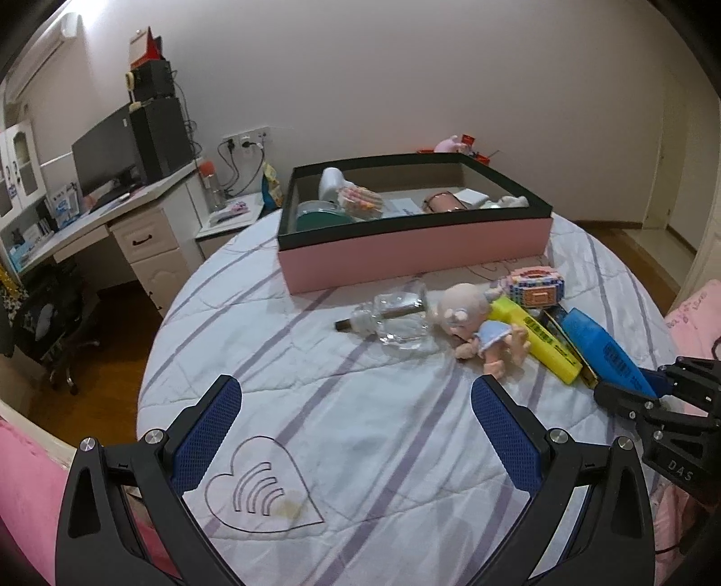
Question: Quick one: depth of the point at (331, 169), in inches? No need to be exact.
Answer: 14 in

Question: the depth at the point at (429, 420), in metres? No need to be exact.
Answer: 0.15 m

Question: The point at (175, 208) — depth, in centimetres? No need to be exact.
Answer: 90 cm

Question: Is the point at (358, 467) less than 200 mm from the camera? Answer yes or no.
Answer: Yes

